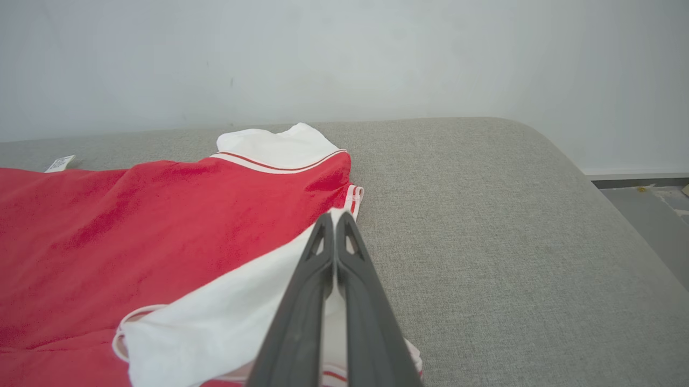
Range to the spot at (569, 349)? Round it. I'd estimate 18 cm.
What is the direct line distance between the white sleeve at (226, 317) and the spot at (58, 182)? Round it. I get 31 cm.
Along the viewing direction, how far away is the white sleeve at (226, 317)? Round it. About 13 cm.
